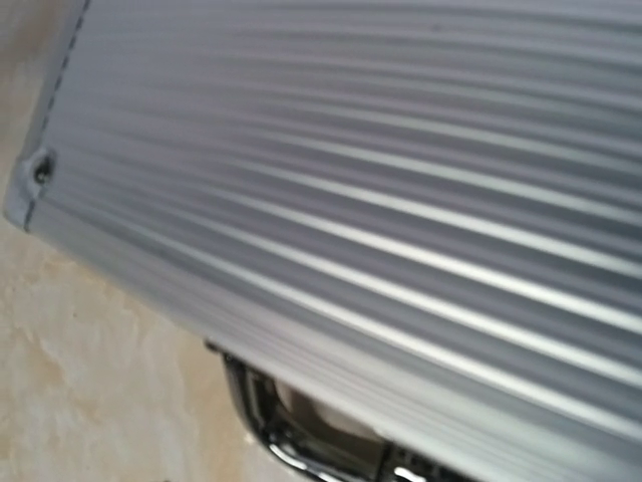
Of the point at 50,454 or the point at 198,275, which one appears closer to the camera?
the point at 198,275

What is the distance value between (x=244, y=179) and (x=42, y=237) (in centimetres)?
5.8

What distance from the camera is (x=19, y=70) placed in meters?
0.27

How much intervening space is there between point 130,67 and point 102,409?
138mm

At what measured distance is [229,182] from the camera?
2.70 inches

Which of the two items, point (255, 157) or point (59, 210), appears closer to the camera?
point (255, 157)

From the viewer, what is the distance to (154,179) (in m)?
0.08

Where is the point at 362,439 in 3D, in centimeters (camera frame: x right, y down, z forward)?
(1.1, 4.9, 12.1)

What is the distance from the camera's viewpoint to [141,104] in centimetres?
8.5

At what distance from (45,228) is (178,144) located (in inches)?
1.68

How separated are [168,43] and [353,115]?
1.70 inches

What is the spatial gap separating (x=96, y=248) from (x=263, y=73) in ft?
0.14

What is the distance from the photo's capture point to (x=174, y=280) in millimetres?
71

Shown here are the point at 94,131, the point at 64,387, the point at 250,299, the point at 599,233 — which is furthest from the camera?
the point at 64,387

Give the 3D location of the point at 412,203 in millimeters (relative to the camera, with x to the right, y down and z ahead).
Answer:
(10, -4, 53)

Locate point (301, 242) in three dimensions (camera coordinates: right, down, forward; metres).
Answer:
(-0.002, 0.000, 0.060)

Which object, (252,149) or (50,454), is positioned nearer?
(252,149)

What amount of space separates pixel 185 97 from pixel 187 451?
118 millimetres

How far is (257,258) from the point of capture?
0.06 meters

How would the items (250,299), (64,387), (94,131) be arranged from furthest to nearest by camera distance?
(64,387)
(94,131)
(250,299)

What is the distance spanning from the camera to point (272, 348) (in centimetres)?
6.0

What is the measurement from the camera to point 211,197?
0.07 meters

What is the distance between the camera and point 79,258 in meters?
0.09
